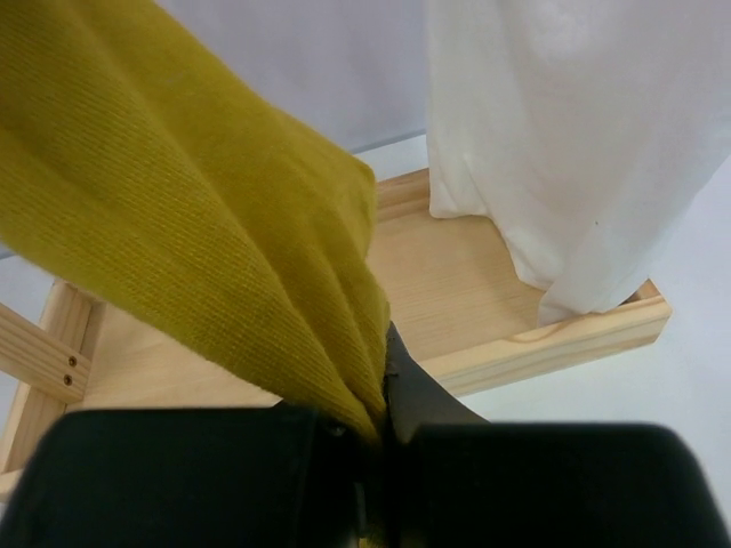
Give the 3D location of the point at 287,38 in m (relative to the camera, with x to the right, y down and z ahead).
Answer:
(-0.097, -0.272, 0.510)

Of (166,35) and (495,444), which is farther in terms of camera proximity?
(166,35)

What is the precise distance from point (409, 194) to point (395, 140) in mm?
167

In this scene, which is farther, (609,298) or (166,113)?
(609,298)

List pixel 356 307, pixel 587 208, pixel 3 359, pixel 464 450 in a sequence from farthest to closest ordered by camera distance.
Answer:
pixel 3 359 > pixel 587 208 > pixel 356 307 > pixel 464 450

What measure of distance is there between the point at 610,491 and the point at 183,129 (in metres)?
0.07

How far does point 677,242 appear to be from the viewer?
424mm

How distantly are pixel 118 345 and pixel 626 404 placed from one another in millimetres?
497

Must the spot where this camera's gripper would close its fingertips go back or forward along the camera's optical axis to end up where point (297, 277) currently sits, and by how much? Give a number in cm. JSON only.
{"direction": "back", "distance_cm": 7.2}

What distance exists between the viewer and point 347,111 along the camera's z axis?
592 mm

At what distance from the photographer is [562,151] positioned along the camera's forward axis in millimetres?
309

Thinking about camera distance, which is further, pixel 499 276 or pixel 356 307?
pixel 499 276

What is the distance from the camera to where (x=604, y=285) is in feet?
0.98

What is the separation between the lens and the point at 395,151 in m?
0.60

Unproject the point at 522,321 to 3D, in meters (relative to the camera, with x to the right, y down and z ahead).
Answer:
(0.137, 0.042, 0.404)

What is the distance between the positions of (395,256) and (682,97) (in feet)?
1.02

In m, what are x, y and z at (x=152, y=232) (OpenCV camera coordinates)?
(-0.031, -0.006, 0.062)

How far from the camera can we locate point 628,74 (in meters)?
0.22

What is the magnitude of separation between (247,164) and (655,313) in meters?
0.35

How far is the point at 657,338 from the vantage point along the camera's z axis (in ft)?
1.22

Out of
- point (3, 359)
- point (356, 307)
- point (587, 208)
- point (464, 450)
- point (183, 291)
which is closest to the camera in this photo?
point (464, 450)

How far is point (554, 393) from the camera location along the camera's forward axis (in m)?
0.36

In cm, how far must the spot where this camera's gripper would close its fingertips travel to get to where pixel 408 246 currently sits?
34.0

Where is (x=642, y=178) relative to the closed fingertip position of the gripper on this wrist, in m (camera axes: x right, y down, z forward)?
(0.136, -0.068, 0.074)

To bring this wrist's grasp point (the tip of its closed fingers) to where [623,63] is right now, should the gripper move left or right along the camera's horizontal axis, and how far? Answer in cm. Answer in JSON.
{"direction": "right", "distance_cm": 12.6}

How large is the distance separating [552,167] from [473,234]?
0.15 m

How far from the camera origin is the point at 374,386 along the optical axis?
88 mm
